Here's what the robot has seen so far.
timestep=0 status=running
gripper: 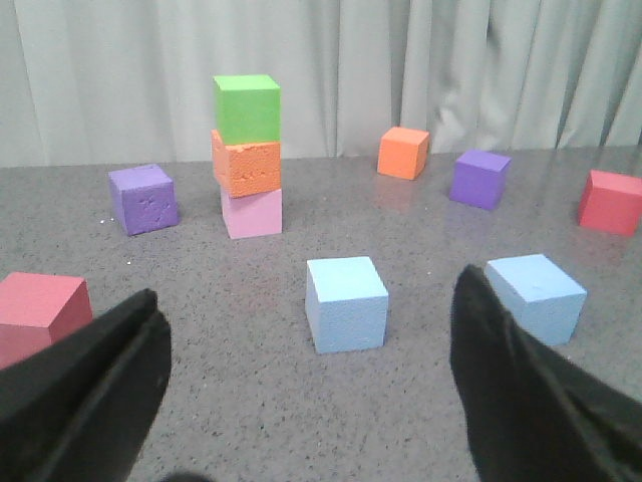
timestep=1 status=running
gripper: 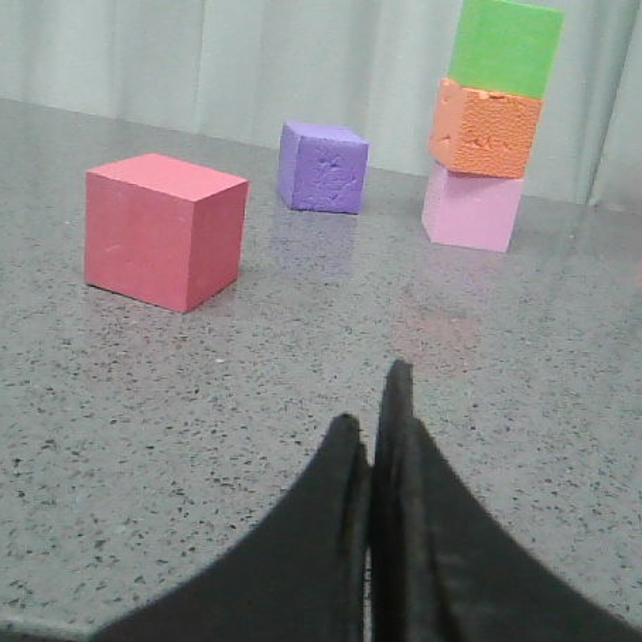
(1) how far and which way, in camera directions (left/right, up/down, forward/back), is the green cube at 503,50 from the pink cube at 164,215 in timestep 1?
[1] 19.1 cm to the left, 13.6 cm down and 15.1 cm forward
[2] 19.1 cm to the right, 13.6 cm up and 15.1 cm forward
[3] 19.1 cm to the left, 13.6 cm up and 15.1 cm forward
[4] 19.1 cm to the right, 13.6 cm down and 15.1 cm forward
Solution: [2] 19.1 cm to the right, 13.6 cm up and 15.1 cm forward
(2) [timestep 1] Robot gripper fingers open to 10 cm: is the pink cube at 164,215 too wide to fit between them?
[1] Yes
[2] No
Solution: [2] No
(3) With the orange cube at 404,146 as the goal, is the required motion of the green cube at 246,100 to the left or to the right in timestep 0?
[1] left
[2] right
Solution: [2] right
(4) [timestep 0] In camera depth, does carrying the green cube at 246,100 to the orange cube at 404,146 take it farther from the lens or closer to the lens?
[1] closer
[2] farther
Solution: [2] farther
